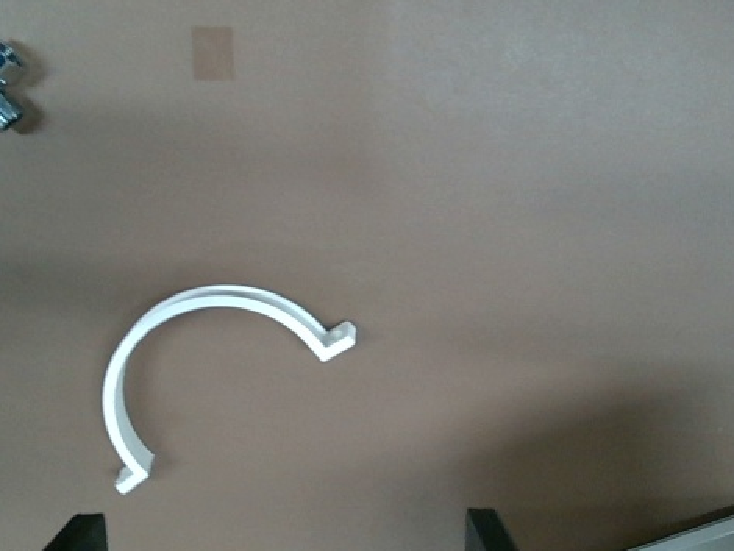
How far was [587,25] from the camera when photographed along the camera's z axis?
37.3cm

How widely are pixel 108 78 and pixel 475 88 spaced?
218 millimetres

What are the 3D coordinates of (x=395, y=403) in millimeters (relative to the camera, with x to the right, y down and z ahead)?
(20, 92, 434)

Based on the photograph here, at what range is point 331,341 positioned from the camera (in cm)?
39.6

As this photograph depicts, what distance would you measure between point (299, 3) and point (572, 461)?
1.236 ft

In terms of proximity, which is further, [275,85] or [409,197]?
[409,197]

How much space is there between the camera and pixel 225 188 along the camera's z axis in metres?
0.373

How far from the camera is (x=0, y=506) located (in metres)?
0.418

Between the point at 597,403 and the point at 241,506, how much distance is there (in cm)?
27.6

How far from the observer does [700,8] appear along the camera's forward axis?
380 mm

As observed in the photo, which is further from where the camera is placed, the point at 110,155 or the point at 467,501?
the point at 467,501

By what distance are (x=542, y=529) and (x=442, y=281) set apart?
0.231m

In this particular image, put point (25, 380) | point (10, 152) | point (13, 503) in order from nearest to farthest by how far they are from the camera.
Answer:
point (10, 152) < point (25, 380) < point (13, 503)

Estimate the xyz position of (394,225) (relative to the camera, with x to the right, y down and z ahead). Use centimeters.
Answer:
(1.7, -3.2, 39.5)

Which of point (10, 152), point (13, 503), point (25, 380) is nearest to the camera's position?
point (10, 152)

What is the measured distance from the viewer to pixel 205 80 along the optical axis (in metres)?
0.353

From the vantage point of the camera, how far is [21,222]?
1.188 feet

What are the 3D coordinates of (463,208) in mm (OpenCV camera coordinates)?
(61, -43, 397)

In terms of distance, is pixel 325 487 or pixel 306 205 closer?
pixel 306 205

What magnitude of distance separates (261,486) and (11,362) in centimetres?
19.5

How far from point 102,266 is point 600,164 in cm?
32.6

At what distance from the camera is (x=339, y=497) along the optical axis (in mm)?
453

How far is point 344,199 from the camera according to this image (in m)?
0.385
